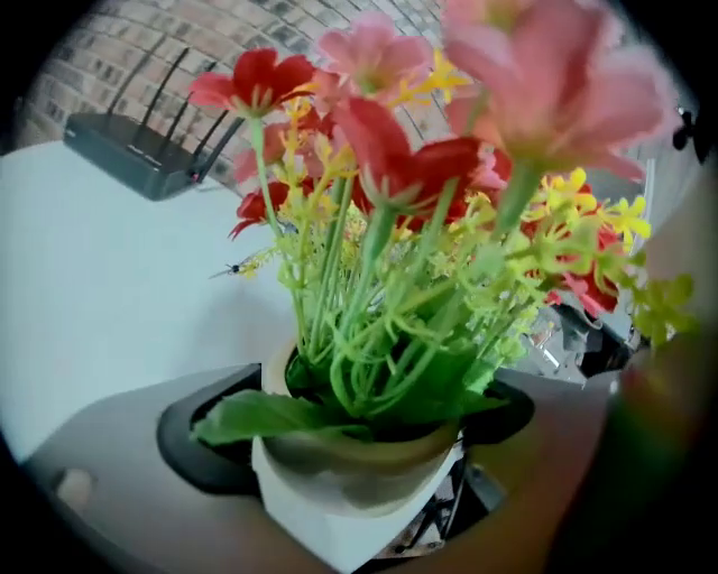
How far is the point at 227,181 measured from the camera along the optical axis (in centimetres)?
32.3

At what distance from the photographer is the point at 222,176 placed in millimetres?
312

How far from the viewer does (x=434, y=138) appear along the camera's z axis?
415mm

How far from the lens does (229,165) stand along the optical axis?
0.996ft

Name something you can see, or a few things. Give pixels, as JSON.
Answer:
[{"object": "white flower pot", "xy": [337, 503]}]
